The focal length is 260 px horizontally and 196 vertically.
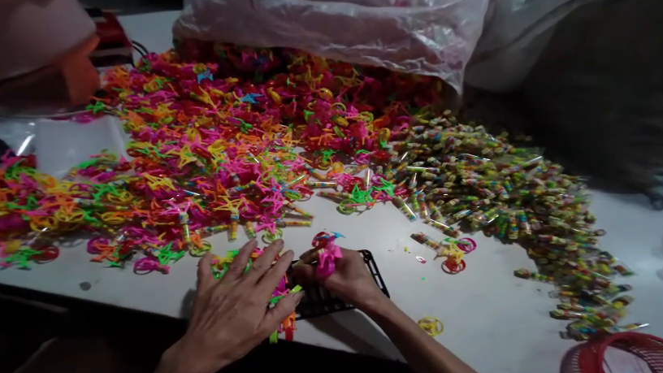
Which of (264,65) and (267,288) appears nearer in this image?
(267,288)

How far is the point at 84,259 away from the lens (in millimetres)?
343

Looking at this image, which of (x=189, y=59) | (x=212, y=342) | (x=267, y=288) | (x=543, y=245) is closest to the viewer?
(x=212, y=342)

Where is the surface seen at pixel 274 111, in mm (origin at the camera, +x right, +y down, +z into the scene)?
(-110, -180, 537)

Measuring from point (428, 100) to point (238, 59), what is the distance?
1.339ft

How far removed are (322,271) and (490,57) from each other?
2.124ft

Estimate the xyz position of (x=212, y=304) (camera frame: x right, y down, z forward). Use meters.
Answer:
(-0.111, 0.146, 0.212)

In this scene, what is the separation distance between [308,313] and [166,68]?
2.401 ft

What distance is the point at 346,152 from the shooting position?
20.80 inches

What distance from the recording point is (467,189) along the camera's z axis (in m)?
0.462

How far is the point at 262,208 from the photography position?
0.403 m

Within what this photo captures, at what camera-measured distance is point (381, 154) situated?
0.513 m

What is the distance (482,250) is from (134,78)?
0.851m

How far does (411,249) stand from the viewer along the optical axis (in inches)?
15.70

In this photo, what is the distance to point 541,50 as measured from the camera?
541 millimetres

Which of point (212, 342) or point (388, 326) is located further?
point (388, 326)

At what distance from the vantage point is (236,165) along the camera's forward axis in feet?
1.386

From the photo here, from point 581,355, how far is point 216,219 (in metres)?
0.565

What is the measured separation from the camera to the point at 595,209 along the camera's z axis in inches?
19.88

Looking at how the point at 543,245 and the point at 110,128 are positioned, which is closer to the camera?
the point at 543,245

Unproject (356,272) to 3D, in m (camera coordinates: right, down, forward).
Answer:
(0.029, 0.127, 0.268)

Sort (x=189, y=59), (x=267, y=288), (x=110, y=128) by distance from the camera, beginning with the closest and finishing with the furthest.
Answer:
1. (x=267, y=288)
2. (x=110, y=128)
3. (x=189, y=59)

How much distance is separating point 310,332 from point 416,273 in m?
0.191
